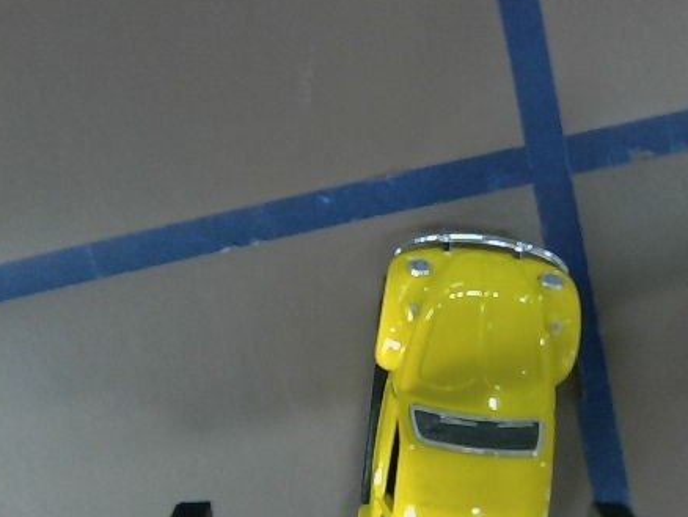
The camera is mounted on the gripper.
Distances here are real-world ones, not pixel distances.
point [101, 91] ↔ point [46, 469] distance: 10 cm
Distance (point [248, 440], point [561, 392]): 9 cm
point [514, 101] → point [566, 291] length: 5 cm
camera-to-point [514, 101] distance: 18 cm
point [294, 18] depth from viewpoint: 18 cm
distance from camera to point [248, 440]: 20 cm
